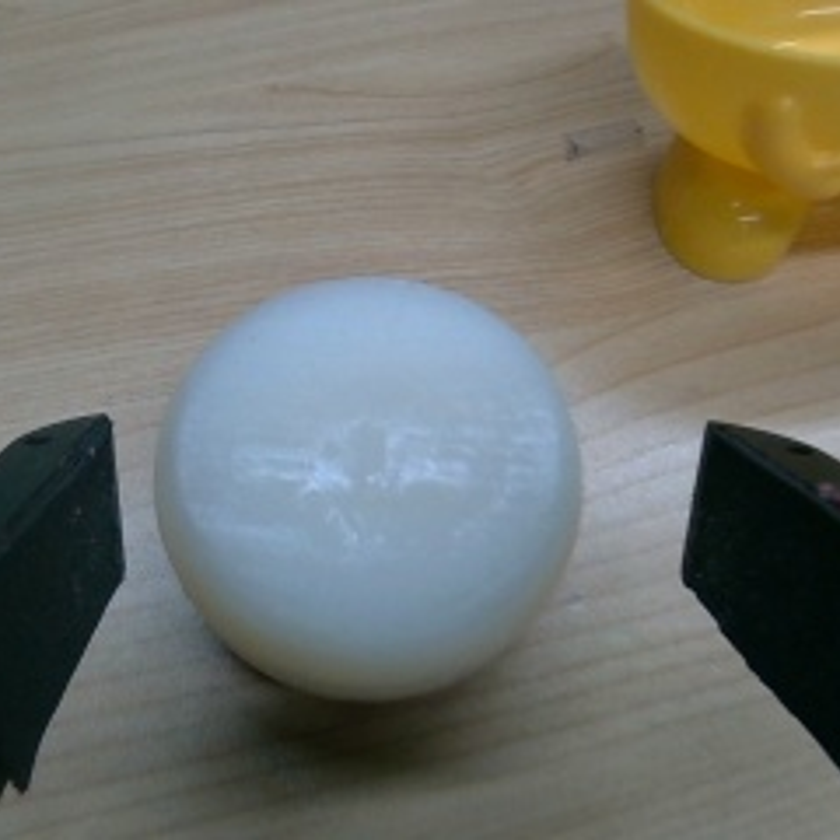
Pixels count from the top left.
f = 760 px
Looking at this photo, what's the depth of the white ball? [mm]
107 millimeters.

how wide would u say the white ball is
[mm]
Maybe 62 millimeters.

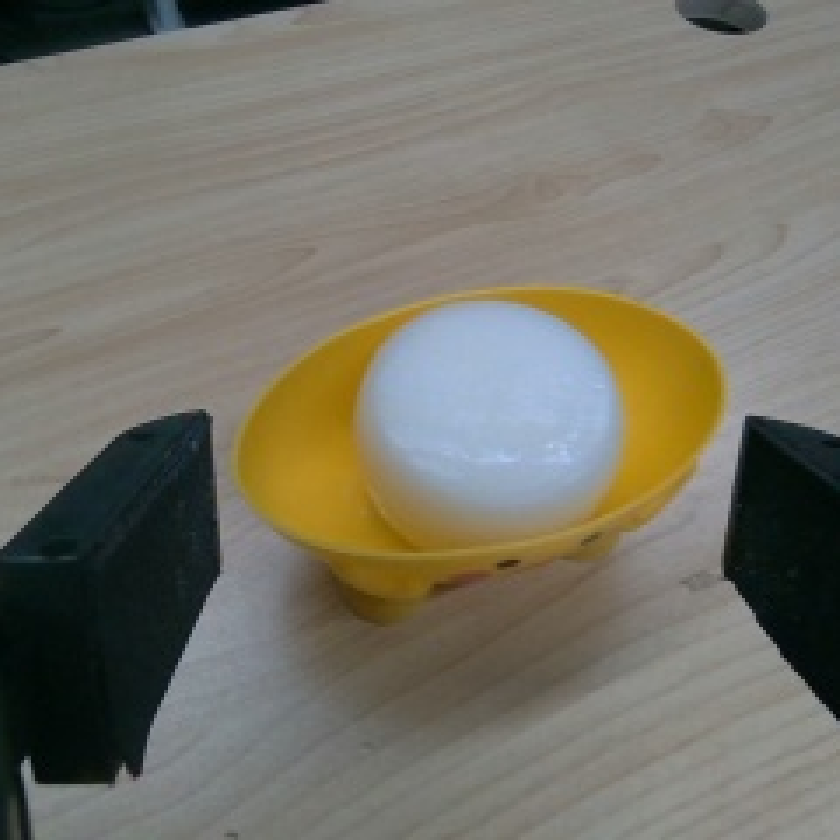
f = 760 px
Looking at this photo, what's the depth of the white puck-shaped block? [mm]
179 millimeters.

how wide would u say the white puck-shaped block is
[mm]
Maybe 62 millimeters.

